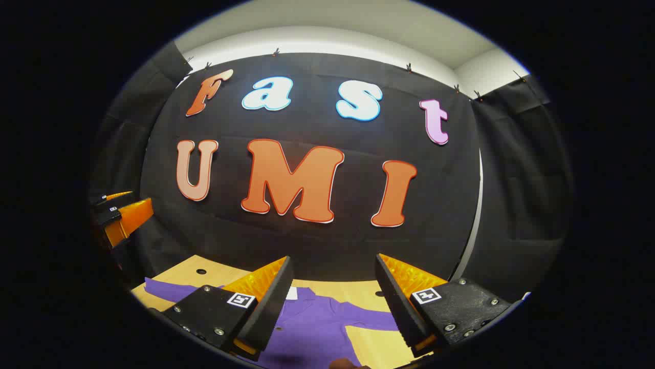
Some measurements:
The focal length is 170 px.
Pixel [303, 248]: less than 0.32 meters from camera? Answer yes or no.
no
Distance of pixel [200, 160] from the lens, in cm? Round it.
52 centimeters or so.
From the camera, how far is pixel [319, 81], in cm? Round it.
It's 55 centimeters away.
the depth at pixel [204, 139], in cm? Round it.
Depth: 51 centimeters.
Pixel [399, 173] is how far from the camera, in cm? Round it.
Around 60 centimeters.
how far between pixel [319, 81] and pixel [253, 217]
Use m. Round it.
I'd say 0.68 meters.
